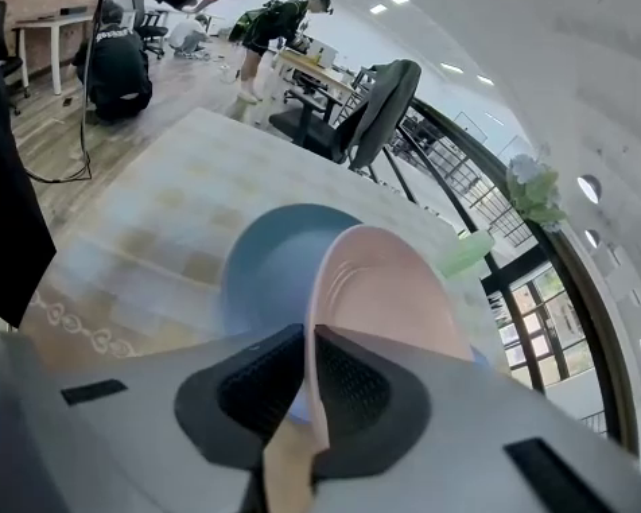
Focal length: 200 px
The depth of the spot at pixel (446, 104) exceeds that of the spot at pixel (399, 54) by 56 cm.
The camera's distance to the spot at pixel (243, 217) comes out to 24 cm.
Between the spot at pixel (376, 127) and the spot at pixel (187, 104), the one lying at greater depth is the spot at pixel (187, 104).
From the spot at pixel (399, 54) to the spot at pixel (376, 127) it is 441 cm.
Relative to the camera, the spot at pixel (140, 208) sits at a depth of 17 cm.
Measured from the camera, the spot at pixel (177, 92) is 145 cm away.
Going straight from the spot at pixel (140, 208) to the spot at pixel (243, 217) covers 12 cm.
